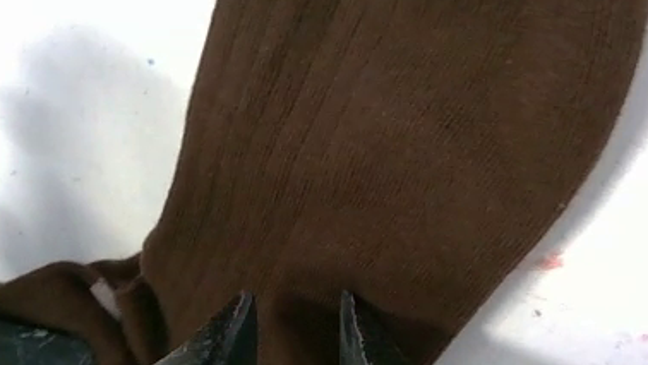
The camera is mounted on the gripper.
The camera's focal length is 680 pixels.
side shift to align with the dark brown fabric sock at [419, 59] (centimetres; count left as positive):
-2.4
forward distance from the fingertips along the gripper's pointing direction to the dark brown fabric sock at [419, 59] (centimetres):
2.7
